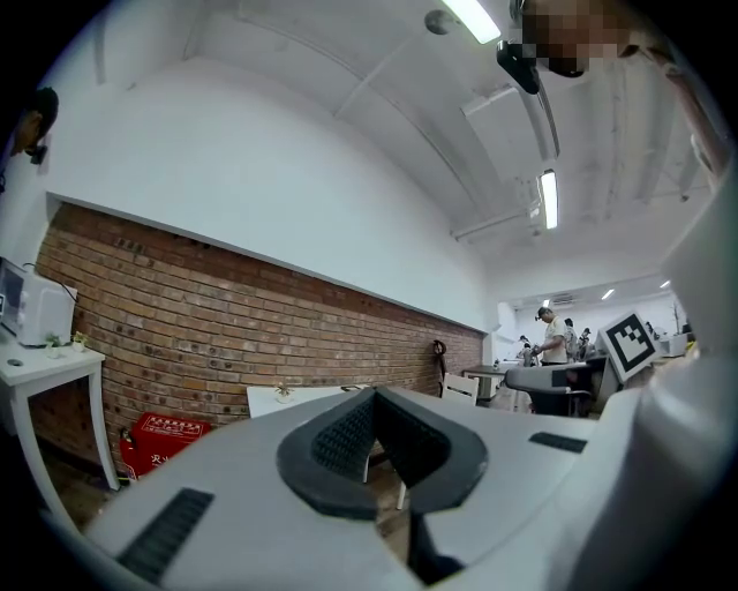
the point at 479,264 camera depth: 3.22 m
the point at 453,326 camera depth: 2.30 m
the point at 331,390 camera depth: 0.96 m
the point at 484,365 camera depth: 2.79 m
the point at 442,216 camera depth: 2.36 m
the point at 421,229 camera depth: 1.85 m
